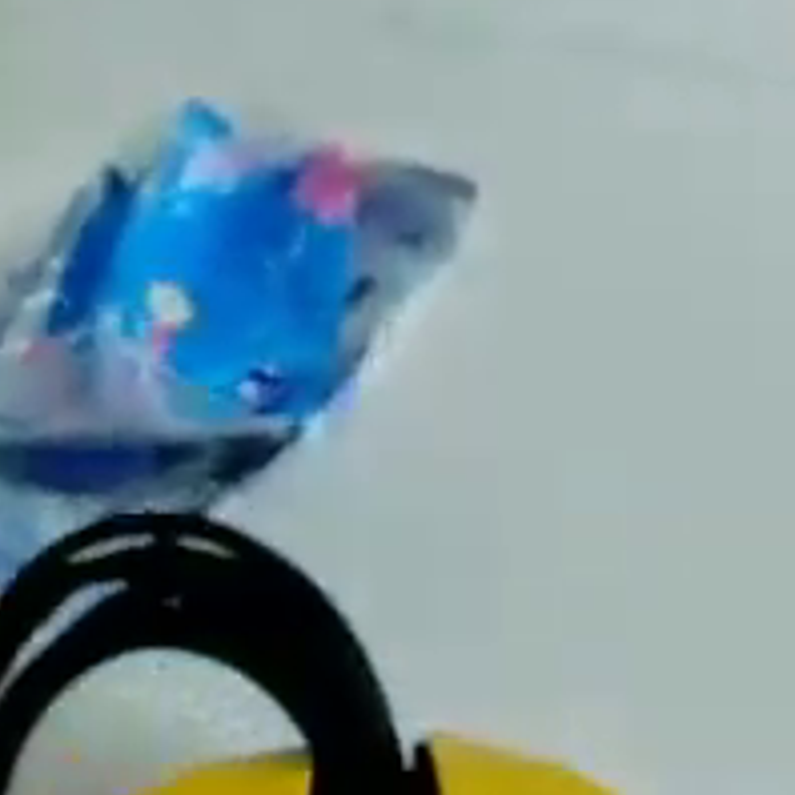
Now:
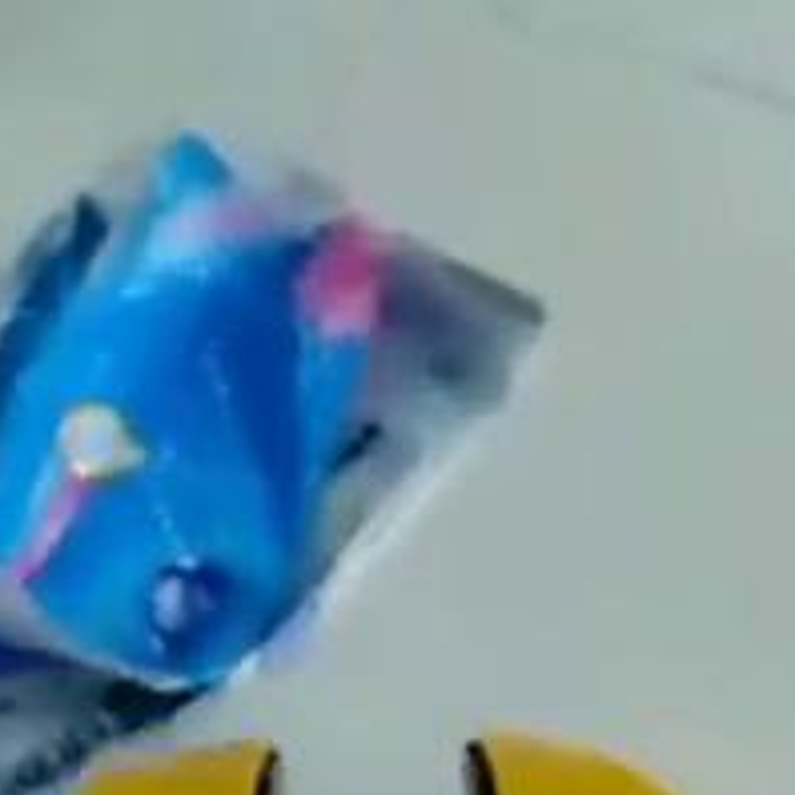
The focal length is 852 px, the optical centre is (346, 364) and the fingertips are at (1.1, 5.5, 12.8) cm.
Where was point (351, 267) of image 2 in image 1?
[333, 178]
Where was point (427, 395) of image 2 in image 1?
[399, 255]
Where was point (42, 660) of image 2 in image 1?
[155, 455]
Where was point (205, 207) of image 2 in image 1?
[215, 150]
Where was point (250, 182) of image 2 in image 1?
[244, 132]
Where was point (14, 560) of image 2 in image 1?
[126, 382]
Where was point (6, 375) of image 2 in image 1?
[87, 274]
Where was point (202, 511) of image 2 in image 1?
[258, 338]
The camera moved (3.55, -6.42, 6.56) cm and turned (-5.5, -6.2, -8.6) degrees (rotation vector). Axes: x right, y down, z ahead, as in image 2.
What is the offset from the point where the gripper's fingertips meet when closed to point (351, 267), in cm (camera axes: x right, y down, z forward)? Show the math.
In image 1: (333, 178)
Lens distortion: small
With the camera's turn undone = (333, 178) rotated by (5.5, 6.2, 8.6) degrees = (461, 96)
Disparity in y = 96 - 267 = -171 px
Pixels from centre = 96 - 364 = -268 px
Depth = (focal length × move down - pixels from centre × move ahead) / disparity = (852 × (-6.42) - (-268) × 6.56) / (-171) = (-5469.84 - (-1758.08)) / (-171) = -3711.76 / (-171) = 21.7 cm
Right of the camera = (x - centre x) × depth / focal length = (351 - 346) × 21.7 / 852 = 0.1 cm
Down from the camera = (y - centre y) × depth / focal length = (267 - 364) × 21.7 / 852 = -2.5 cm
Offset = (right, down, depth) - fingertips = (0.1, -2.5, 21.7) - (1.1, 5.5, 12.8) = (-1.0, -8.0, 8.9) cm
Between the fingers? no
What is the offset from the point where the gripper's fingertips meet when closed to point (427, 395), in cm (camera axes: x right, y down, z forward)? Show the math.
In image 1: (399, 255)
Lens distortion: small
With the camera's turn undone = (399, 255) rotated by (5.5, 6.2, 8.6) degrees = (517, 185)
Disparity in y = 185 - 395 = -210 px
Pixels from centre = 185 - 364 = -179 px
Depth = (focal length × move down - pixels from centre × move ahead) / disparity = (852 × (-6.42) - (-179) × 6.56) / (-210) = (-5469.84 - (-1174.24)) / (-210) = -4295.6 / (-210) = 20.5 cm
Right of the camera = (x - centre x) × depth / focal length = (427 - 346) × 20.5 / 852 = 1.9 cm
Down from the camera = (y - centre y) × depth / focal length = (395 - 364) × 20.5 / 852 = 0.7 cm
Offset = (right, down, depth) - fingertips = (1.9, 0.7, 20.5) - (1.1, 5.5, 12.8) = (0.8, -4.8, 7.7) cm
Between the fingers? no
